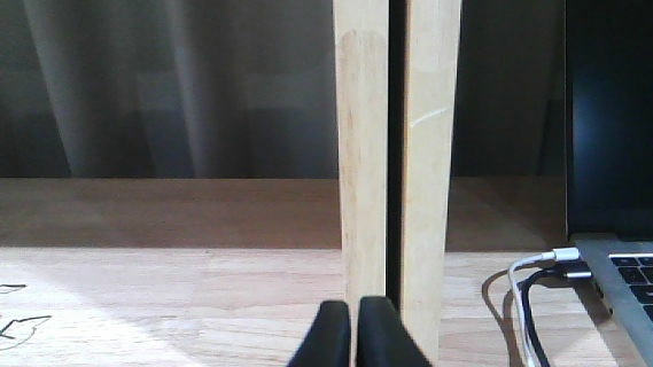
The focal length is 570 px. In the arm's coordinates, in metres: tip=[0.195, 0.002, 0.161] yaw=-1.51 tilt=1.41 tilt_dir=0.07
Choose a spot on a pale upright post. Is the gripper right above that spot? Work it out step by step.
Pale upright post: at (428, 122)
Where the gripper would land: below the picture
Offset right in the picture: about 0.028 m
Offset up in the picture: about 0.102 m
Picture right, in the arm's axes = (cos(yaw), sin(yaw)) = (cos(-1.51), sin(-1.51)) = (0.061, -0.998)
Picture up, in the arm's axes = (-sin(yaw), cos(yaw)) = (0.998, 0.061)
Move = offset right * picture right + offset up * picture up = 0.028 * (0.061, -0.998) + 0.102 * (0.998, 0.061) = (0.104, -0.022) m
Goal = tip + move = (0.195, 0.002) + (0.104, -0.022) = (0.299, -0.020) m
Length of the move = sqrt(0.104^2 + (-0.022)^2) = 0.106 m
Lined up (within 0.02 m)? 0.106 >= 0.02, so no
